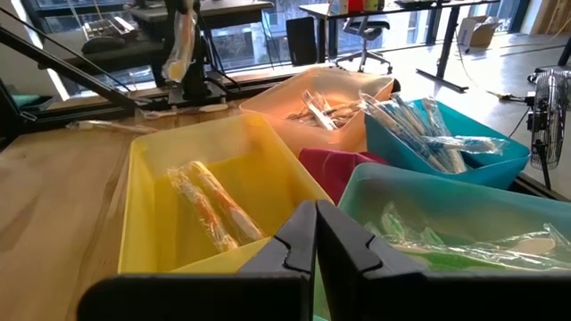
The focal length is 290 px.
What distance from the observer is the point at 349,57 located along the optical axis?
3.515m

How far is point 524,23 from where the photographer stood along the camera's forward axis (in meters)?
4.253

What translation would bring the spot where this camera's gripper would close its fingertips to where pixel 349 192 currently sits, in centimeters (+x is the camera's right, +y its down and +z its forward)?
(4.9, 1.4, 18.9)

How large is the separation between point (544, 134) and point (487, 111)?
904 mm

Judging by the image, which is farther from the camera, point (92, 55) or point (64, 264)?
point (92, 55)

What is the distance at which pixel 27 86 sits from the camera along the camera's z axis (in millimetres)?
2811

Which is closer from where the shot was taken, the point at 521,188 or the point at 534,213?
the point at 534,213

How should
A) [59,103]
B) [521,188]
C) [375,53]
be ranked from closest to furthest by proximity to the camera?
1. [521,188]
2. [59,103]
3. [375,53]

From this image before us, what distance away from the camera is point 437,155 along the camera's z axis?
35.9 centimetres

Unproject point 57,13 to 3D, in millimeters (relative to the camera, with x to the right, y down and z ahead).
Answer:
(-2335, -1465, 2853)

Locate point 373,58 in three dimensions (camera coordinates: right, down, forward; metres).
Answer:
(1.014, -1.272, 3.585)

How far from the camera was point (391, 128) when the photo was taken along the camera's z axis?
0.392m

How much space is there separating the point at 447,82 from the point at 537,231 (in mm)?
3103

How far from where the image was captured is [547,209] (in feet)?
0.850

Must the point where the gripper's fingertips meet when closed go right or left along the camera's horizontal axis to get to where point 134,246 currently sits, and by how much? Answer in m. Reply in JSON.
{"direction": "left", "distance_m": 0.152}

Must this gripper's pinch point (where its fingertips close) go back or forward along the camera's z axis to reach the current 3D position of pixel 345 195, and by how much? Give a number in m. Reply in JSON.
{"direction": "forward", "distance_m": 0.182}

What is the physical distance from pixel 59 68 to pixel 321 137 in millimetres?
533

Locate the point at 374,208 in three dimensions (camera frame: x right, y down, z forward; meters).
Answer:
(0.092, 0.053, 0.323)

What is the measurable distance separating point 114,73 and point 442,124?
95.2 centimetres

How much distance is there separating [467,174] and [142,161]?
403 millimetres

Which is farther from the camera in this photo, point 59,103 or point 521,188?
point 59,103

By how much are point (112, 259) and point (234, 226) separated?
13.3 cm

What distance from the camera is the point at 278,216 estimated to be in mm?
353

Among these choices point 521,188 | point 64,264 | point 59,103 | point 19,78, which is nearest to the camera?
point 64,264

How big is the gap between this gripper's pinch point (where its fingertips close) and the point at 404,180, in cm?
22.9

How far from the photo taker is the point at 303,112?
1.831 ft

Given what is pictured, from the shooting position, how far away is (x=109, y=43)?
2.973 feet
